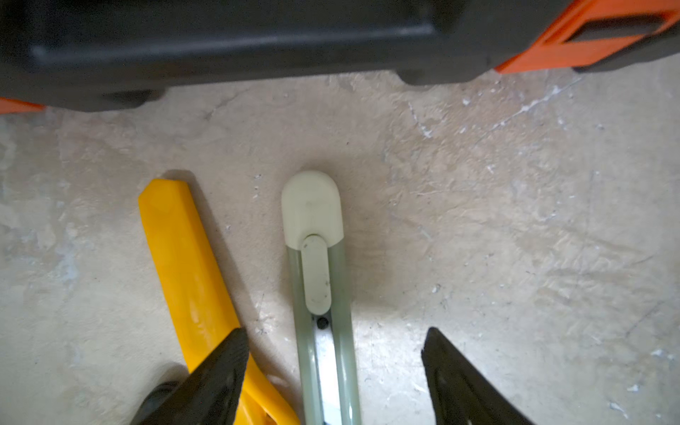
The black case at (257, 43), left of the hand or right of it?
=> left
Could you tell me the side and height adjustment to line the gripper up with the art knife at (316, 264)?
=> left: 0.9 centimeters; up: 2.0 centimeters
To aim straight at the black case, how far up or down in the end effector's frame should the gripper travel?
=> up: 9.7 centimeters
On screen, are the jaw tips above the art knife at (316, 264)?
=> no
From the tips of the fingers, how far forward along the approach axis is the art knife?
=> approx. 2.1 centimeters
